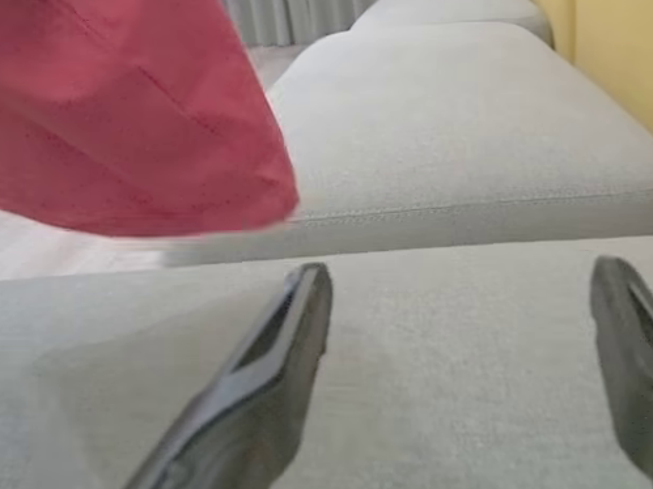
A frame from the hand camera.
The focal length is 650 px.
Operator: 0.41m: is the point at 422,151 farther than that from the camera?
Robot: Yes
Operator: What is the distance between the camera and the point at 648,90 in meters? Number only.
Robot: 0.828
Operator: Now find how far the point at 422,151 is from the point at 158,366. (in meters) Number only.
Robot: 0.414
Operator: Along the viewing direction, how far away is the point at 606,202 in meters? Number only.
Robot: 0.601
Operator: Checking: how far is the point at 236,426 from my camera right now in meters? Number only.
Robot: 0.079
